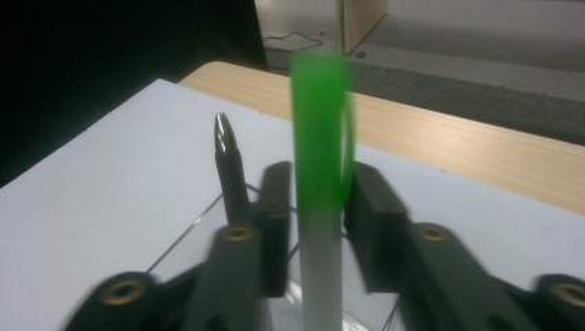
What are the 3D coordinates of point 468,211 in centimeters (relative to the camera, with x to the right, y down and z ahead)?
(13.3, 3.5, 22.4)

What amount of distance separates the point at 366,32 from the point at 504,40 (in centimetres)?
73.0

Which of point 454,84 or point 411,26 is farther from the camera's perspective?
point 411,26

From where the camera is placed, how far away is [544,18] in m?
1.673

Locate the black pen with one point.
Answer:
(231, 179)

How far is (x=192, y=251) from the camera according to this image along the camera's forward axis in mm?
238

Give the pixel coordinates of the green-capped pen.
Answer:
(319, 173)

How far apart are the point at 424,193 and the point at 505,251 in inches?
2.57

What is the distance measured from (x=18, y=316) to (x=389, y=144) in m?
0.344

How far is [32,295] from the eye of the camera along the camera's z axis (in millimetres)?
234

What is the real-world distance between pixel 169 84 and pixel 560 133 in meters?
1.395

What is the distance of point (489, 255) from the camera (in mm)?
201

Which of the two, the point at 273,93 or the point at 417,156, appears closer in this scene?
the point at 417,156

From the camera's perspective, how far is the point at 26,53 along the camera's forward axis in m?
0.587

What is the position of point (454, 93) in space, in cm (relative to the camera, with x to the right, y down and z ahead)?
(75.0, -33.4, 137.5)

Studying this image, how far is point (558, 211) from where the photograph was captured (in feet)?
0.701

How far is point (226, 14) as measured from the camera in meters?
1.113

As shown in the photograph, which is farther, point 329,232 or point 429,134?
point 429,134

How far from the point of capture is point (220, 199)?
0.270 meters
